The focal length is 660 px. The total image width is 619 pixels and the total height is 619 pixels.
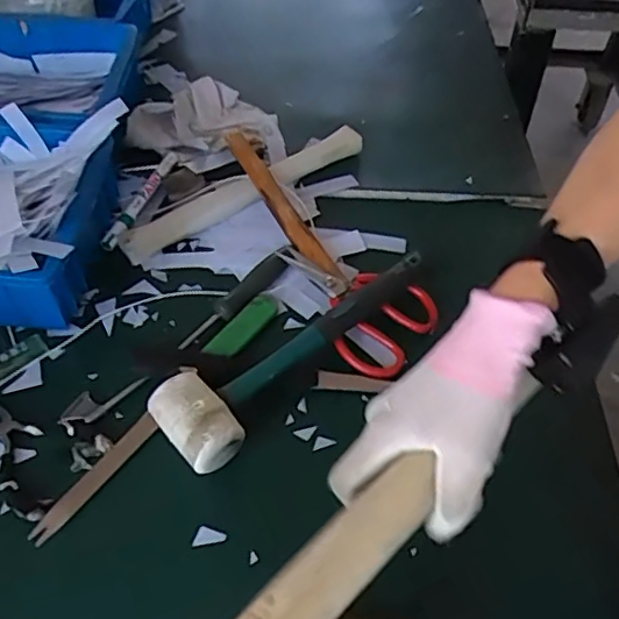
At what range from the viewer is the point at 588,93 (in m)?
2.07

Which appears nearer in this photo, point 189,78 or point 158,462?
point 158,462

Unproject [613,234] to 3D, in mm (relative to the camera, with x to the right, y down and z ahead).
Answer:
(175, -43, 377)

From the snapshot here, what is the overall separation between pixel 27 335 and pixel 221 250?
7.75 inches

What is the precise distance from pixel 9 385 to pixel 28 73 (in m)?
0.41

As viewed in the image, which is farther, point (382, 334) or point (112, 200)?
point (112, 200)

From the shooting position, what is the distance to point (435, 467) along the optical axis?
0.35 metres

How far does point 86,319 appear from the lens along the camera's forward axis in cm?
60.5

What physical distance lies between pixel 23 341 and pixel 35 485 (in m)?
0.14

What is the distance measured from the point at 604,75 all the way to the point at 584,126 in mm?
159

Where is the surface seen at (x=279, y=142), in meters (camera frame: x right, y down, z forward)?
(-0.034, -0.194, 0.762)

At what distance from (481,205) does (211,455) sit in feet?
1.36

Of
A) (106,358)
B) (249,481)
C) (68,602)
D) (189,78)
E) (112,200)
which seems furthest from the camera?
(189,78)

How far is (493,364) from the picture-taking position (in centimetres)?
35.5

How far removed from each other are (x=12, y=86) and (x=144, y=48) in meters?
0.22

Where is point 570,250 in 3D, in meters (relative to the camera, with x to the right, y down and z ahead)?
(0.148, -0.033, 0.371)

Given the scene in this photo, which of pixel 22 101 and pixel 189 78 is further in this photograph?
pixel 189 78

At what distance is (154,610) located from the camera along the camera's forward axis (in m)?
0.44

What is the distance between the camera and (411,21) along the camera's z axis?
3.316 feet

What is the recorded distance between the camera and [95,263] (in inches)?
24.62

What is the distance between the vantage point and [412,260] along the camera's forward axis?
1.985 feet

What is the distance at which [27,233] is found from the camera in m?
0.53

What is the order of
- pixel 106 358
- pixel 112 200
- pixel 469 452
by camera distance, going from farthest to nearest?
pixel 112 200 > pixel 106 358 > pixel 469 452
